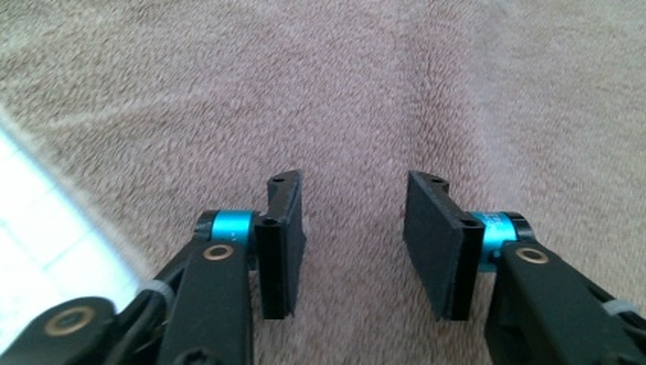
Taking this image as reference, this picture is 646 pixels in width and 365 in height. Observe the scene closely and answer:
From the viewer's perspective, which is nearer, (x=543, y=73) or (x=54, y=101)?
(x=54, y=101)

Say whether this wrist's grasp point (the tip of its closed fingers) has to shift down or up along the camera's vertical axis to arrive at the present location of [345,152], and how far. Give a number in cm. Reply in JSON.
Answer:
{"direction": "up", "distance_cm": 1.9}

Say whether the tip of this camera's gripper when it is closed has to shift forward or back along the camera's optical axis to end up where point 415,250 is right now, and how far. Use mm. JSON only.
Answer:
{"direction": "back", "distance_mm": 21}

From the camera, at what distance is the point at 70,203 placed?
0.373 feet

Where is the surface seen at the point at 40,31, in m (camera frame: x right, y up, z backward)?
(-0.129, 0.069, -0.150)

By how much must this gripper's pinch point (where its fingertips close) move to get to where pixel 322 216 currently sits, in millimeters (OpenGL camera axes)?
(-10, -5, -3)

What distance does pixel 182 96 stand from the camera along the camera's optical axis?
0.450 feet

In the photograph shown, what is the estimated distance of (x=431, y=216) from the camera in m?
0.08

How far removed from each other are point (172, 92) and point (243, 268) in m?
0.10

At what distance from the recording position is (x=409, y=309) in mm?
104

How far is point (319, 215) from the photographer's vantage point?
0.382 ft

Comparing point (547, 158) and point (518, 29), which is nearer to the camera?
point (547, 158)

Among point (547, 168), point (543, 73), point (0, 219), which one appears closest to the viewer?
point (0, 219)

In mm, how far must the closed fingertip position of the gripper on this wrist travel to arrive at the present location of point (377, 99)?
54

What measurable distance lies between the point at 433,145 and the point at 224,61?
9.8cm

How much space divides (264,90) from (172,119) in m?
0.04

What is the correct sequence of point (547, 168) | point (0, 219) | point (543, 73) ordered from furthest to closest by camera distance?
point (543, 73), point (547, 168), point (0, 219)

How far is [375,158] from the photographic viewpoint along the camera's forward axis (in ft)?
0.42

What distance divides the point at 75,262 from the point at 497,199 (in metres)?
0.15

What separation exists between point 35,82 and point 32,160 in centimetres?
3.9

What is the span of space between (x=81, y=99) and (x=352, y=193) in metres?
0.12

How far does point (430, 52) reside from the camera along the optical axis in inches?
6.18

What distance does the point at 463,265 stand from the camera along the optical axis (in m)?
0.07

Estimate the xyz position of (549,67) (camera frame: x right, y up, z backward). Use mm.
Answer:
(109, 56, -158)

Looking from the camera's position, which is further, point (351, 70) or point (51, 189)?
point (351, 70)

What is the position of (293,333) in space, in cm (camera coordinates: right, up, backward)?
(-0.9, -4.5, -9.8)

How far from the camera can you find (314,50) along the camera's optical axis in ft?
0.51
